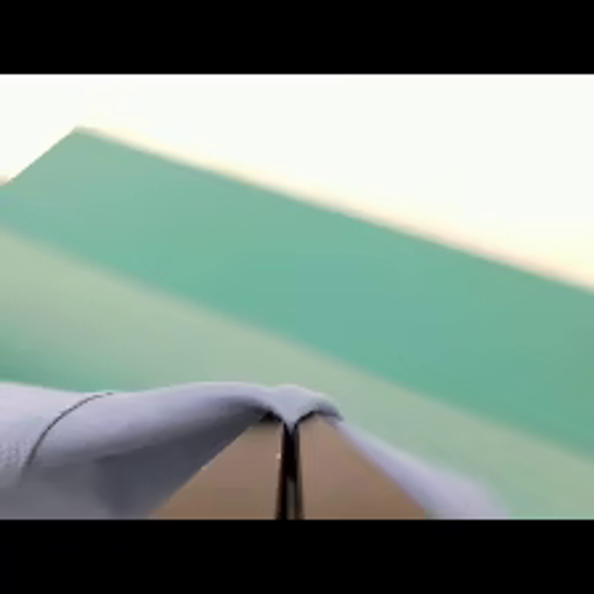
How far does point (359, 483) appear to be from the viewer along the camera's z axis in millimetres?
118

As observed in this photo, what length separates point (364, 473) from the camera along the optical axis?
122 mm

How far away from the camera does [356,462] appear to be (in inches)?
5.03

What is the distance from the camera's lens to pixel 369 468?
0.418ft

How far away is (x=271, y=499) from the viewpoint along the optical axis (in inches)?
4.36

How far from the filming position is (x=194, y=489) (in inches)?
4.54
